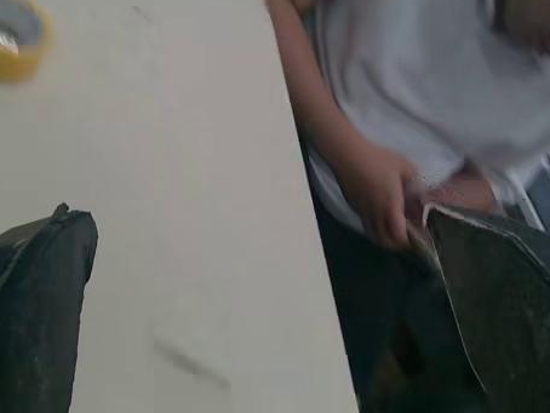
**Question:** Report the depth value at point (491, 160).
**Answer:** 27.3 inches

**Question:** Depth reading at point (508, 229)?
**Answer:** 3.2 inches

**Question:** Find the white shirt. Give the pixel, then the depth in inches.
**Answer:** (427, 49), 23.6 inches

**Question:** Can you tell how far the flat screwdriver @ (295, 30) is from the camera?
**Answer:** flat screwdriver not found

